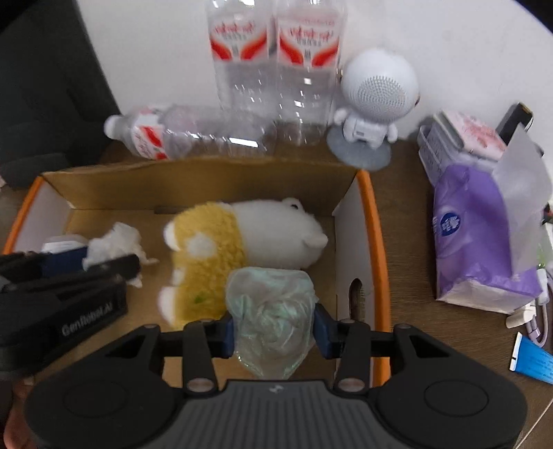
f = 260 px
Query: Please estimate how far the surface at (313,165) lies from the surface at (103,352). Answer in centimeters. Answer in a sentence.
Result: Measured in 3D, the distance from the surface at (313,165) to the surface at (103,352) is 17.2cm.
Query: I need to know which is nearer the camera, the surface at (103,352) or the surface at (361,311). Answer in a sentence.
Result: Looking at the surface at (103,352) and the surface at (361,311), the camera sits closer to the surface at (103,352).
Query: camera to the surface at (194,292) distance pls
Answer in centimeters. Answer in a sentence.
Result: From where the picture was taken, the surface at (194,292) is about 15.5cm away.
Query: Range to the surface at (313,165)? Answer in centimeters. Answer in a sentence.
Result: The distance between the lens and the surface at (313,165) is 18.2cm.
